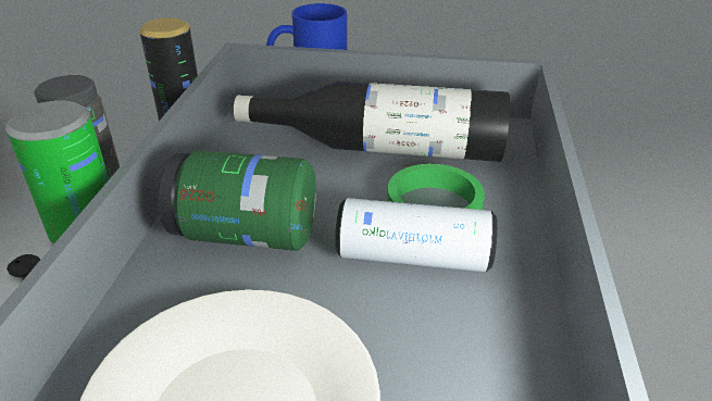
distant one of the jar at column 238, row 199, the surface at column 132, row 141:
the surface at column 132, row 141
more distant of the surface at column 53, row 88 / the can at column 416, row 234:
the surface at column 53, row 88
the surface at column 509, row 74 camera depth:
72 cm
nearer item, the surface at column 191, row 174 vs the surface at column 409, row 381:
the surface at column 409, row 381
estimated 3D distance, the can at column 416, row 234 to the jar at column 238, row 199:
15 cm
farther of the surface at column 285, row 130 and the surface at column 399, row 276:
the surface at column 285, row 130
